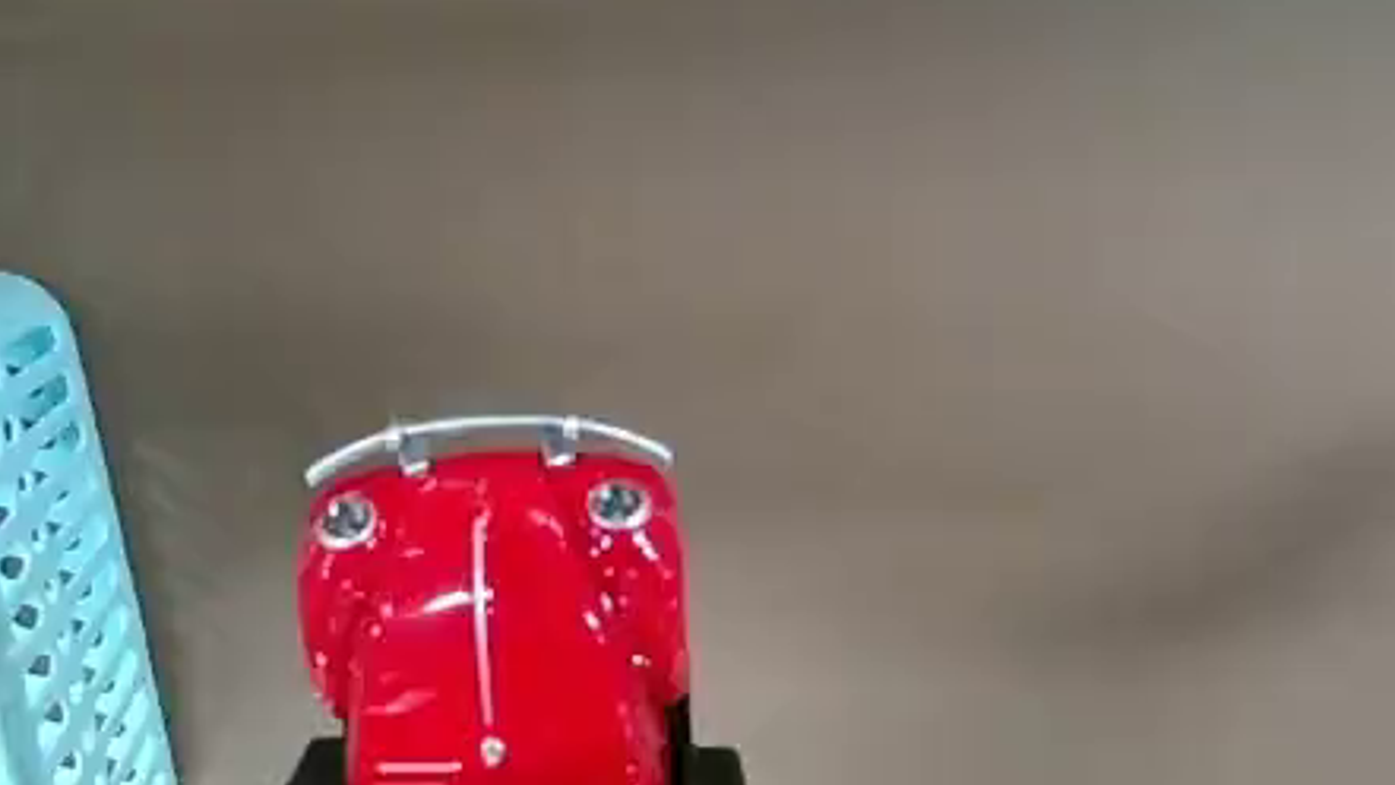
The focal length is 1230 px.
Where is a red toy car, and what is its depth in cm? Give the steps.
Pixel: (495, 593)
Edges: (349, 783), (669, 783)
Size in pixels = 669 - 349 = 320 px
Physical size: about 3.4 cm
Depth = focal length * physical size / size in pixels = 1230 * 3.4 / 320 = 13.1 cm
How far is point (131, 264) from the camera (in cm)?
46.7
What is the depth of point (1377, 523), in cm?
50.5
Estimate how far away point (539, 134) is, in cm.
45.6
